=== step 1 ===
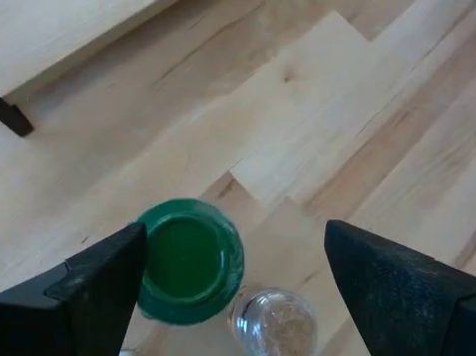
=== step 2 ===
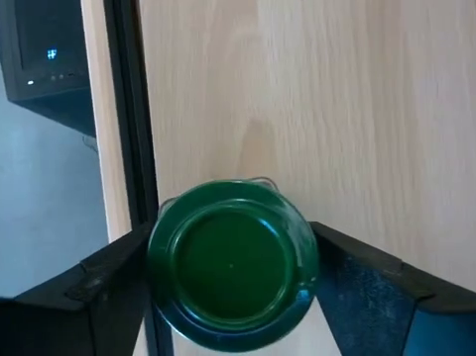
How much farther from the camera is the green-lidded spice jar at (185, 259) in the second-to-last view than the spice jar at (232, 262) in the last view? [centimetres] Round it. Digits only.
4
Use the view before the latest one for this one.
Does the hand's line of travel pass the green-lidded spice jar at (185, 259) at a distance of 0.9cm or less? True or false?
False.
